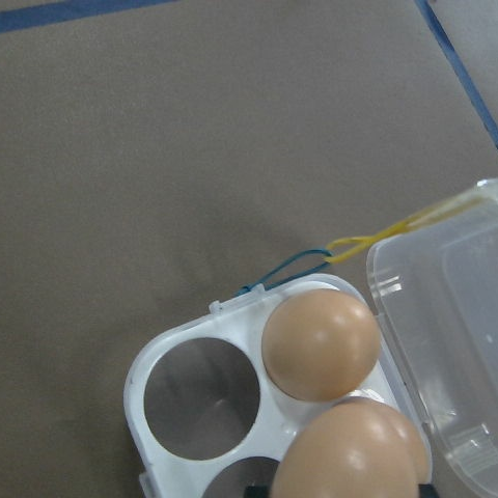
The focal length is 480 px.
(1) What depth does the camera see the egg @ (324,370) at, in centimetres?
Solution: About 17.9 cm
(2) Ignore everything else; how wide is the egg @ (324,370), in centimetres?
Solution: About 4.6 cm
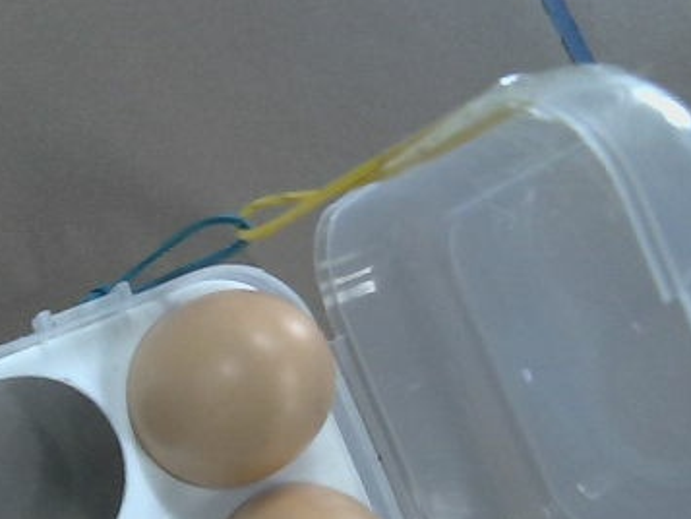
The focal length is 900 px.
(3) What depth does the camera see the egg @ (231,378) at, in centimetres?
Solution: About 19.4 cm
